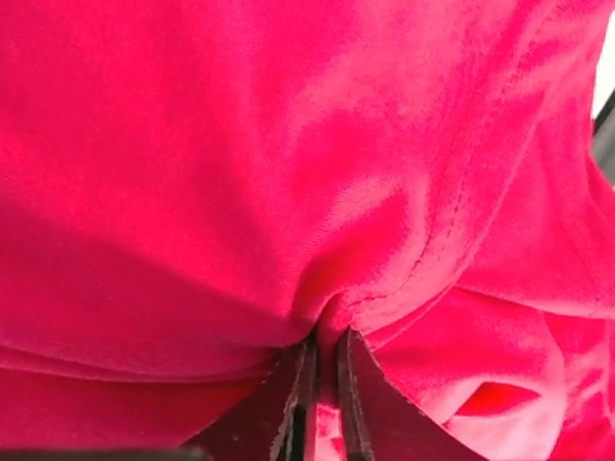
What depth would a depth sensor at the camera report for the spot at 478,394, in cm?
17 cm

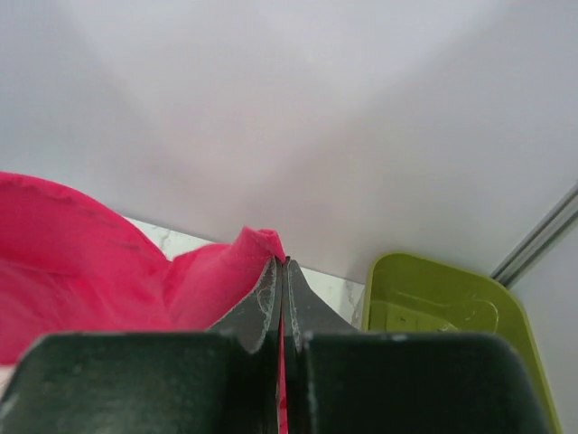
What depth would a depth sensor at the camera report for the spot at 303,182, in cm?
64 cm

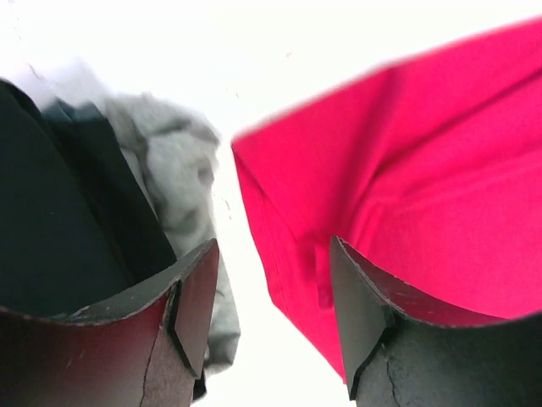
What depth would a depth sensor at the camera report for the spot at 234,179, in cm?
26 cm

